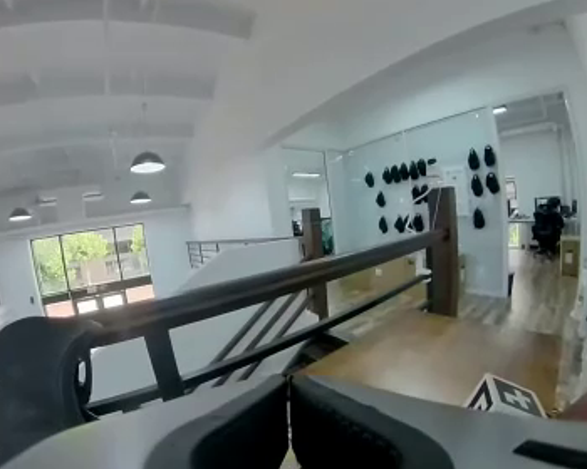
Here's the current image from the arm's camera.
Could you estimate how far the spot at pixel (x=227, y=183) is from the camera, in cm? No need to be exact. Approximately 431 centimeters.
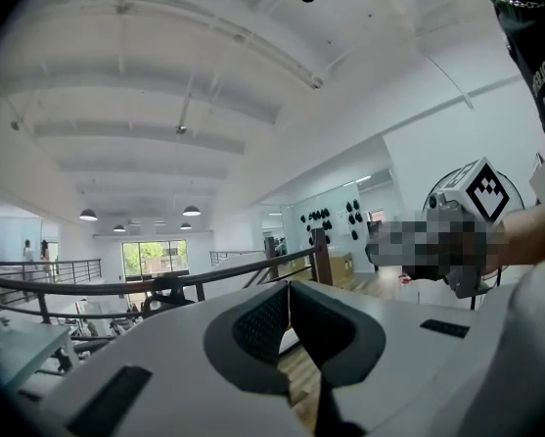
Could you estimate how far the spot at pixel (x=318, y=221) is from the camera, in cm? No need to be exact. Approximately 431 centimeters.
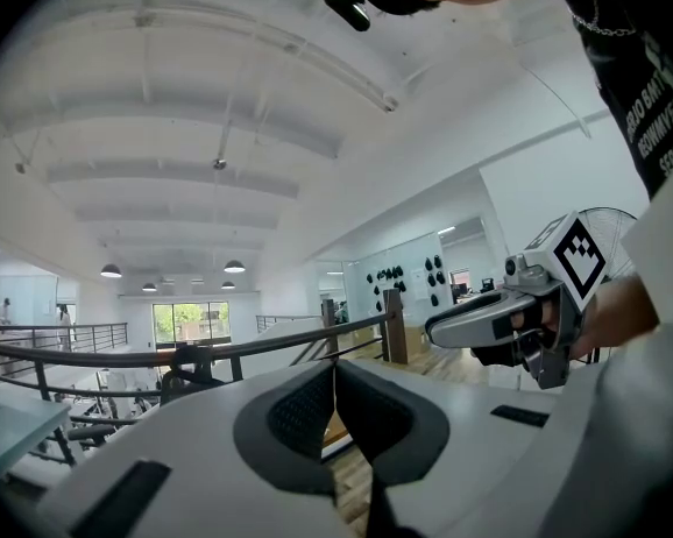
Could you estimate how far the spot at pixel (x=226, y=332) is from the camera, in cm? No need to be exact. Approximately 563 centimeters.
